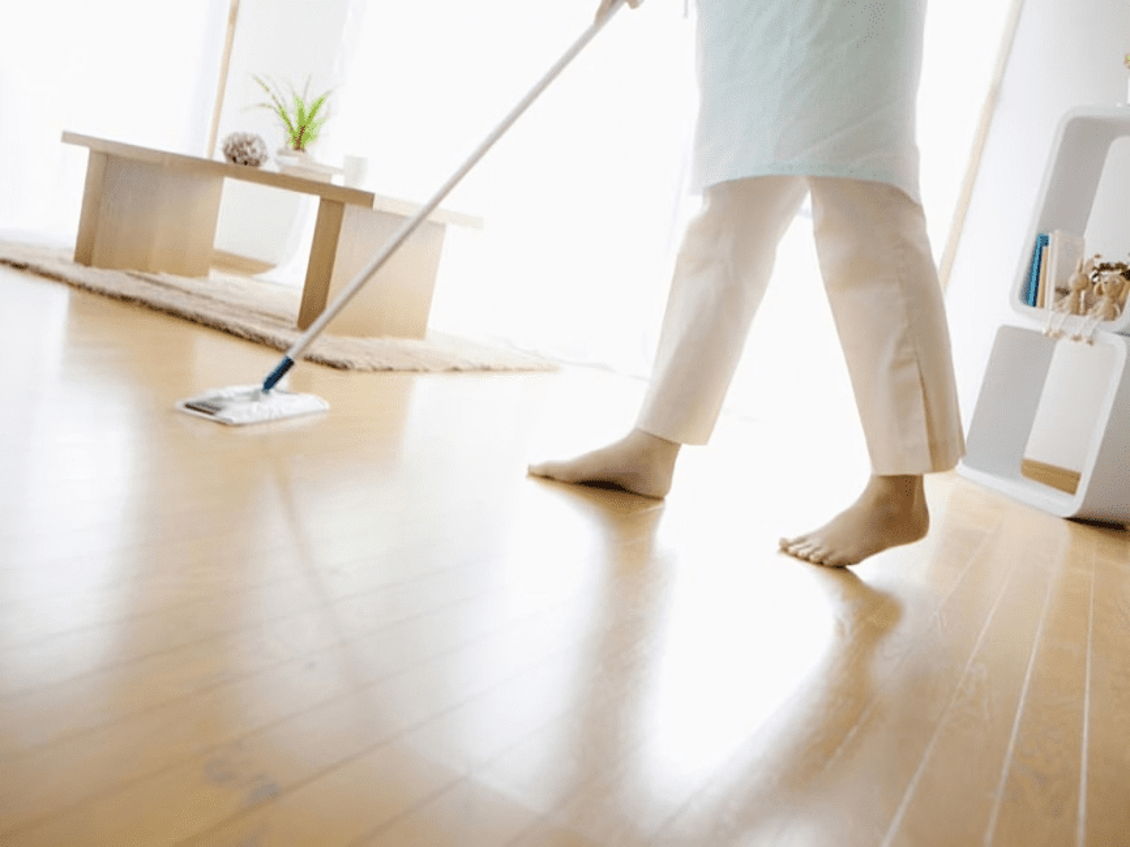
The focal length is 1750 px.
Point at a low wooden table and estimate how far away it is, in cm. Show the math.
Location: (188, 218)
Edge pixels: (86, 191), (435, 277)
Size in pixels = sqrt((435 - 86)**2 + (277 - 191)**2) = 359 px
Actual size ~ 84.6 cm
Distance = focal length * actual size / size in pixels = 1750 * 84.6 / 359 = 412.4 cm
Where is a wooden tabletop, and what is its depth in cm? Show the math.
Location: (262, 178)
Edge pixels: (63, 135), (482, 225)
Size in pixels = sqrt((482 - 63)**2 + (225 - 135)**2) = 429 px
Actual size ~ 96.5 cm
Distance = focal length * actual size / size in pixels = 1750 * 96.5 / 429 = 393.6 cm
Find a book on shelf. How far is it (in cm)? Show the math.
Location: (1052, 266)
Edge pixels: (1035, 307), (1068, 232)
Size in pixels = sqrt((1068 - 1035)**2 + (307 - 232)**2) = 82 px
Actual size ~ 18.5 cm
Distance = focal length * actual size / size in pixels = 1750 * 18.5 / 82 = 394.8 cm
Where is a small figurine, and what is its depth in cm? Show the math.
Location: (1073, 296)
Edge pixels: (1051, 336), (1096, 253)
Size in pixels = sqrt((1096 - 1051)**2 + (336 - 253)**2) = 94 px
Actual size ~ 21.0 cm
Distance = focal length * actual size / size in pixels = 1750 * 21.0 / 94 = 391.0 cm
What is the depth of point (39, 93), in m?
5.170
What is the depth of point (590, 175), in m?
4.880
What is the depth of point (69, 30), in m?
5.256
